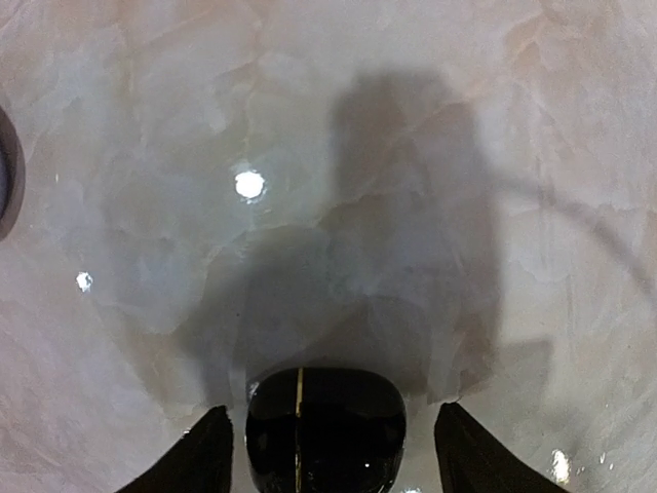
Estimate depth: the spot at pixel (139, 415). Roughly 0.102 meters from the viewpoint.
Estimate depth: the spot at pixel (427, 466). Roughly 0.109 meters from the viewpoint.
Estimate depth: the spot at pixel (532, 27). Roughly 0.080 meters from the viewpoint.
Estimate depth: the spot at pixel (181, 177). Roughly 0.087 meters from the viewpoint.
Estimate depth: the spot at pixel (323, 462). Roughly 0.078 meters from the viewpoint.
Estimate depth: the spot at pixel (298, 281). Roughly 0.094 meters from the viewpoint.
